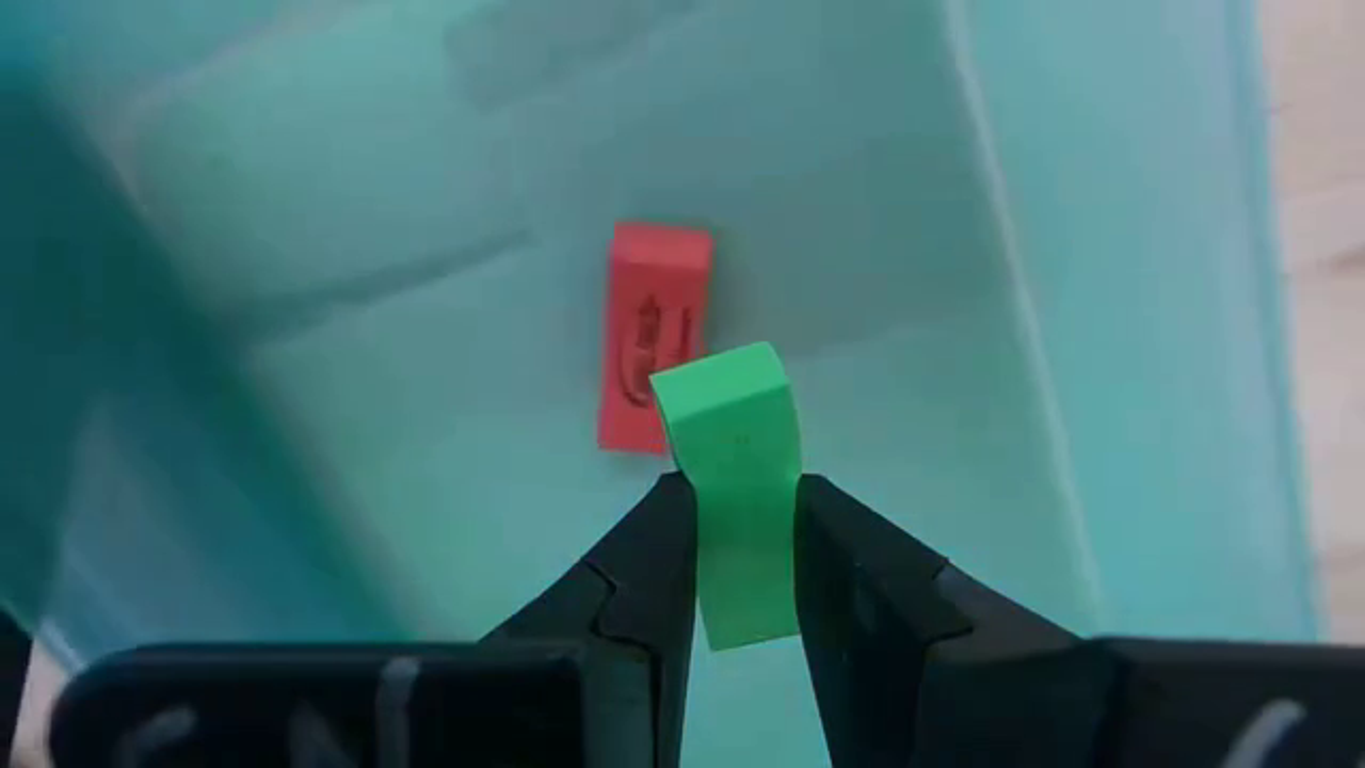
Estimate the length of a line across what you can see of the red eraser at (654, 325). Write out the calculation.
True size: about 5.1 cm
Endpoints: (644, 451), (663, 227)
Size in the image = sqrt((663 - 644)^2 + (451 - 227)^2) = 225 px
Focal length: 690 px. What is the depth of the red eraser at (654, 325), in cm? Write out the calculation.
Distance = focal length * true size / size in the image = 690 * 5.1 / 225 = 15.6 cm
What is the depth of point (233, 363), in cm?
17.1
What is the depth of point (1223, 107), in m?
0.133
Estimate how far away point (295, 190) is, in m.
0.153
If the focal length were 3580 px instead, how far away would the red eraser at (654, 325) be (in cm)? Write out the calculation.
Distance = focal length * true size / size in the image = 3580 * 5.1 / 225 = 81.1 cm
